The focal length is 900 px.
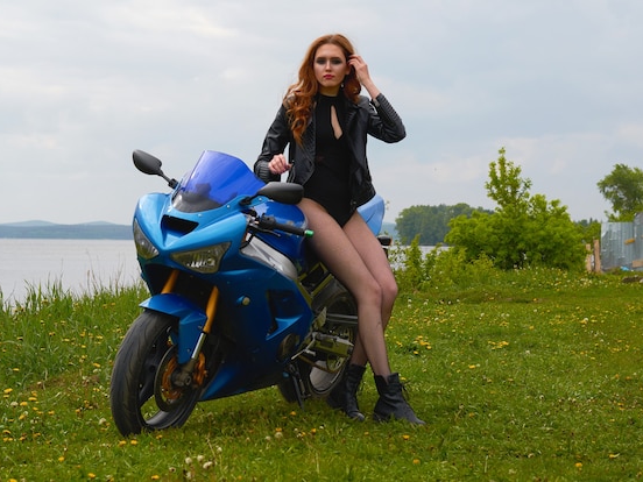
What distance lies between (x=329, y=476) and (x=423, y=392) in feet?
8.70

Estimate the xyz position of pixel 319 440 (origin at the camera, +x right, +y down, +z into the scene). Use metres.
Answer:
(-0.01, 1.07, 4.84)

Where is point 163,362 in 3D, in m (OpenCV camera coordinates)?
(-0.80, 0.62, 4.57)

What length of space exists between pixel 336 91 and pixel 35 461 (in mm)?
2694

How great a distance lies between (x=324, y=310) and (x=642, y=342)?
5.40 m

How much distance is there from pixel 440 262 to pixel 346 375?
1427 centimetres

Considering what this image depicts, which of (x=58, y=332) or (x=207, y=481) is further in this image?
(x=58, y=332)

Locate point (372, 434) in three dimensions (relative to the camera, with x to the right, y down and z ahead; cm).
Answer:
(28, 108, 499)

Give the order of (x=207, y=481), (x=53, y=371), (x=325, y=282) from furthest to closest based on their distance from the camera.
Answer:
1. (x=53, y=371)
2. (x=325, y=282)
3. (x=207, y=481)

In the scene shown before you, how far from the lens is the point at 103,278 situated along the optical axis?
11.8 metres

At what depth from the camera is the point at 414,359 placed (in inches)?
331

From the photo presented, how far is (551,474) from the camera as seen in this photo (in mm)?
4305

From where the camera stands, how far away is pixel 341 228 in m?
5.39

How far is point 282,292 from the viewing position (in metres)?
4.81

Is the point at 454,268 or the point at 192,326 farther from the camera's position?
the point at 454,268

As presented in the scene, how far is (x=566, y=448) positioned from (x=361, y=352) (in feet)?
4.72

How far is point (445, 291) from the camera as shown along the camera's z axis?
51.5ft

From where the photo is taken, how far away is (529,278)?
55.7 ft

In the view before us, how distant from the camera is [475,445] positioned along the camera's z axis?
4.88m

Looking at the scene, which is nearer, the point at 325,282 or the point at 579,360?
the point at 325,282

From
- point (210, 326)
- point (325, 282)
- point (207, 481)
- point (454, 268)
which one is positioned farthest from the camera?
point (454, 268)

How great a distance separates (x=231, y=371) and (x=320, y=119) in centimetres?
159

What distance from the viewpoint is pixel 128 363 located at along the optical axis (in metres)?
4.43
